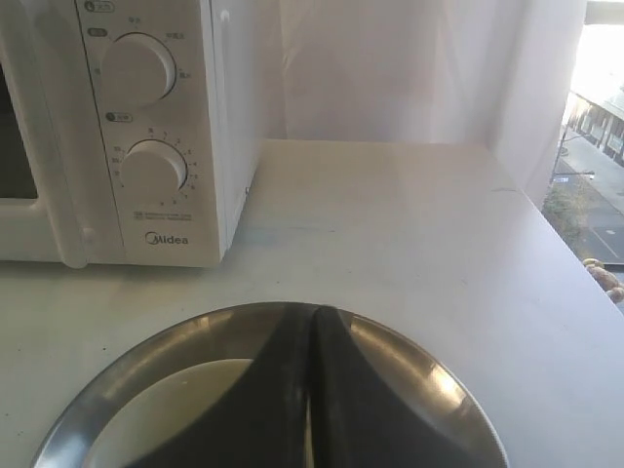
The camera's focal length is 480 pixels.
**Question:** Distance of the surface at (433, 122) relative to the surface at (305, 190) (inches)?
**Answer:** 12.9 in

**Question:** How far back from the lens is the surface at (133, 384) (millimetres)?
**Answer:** 320 mm

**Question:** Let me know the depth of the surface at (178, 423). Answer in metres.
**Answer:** 0.223 m

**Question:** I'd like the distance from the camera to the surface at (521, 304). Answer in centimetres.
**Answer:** 43.1 cm

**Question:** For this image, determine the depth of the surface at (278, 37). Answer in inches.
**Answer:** 30.9 in

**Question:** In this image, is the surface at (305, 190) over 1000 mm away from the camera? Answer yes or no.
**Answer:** No

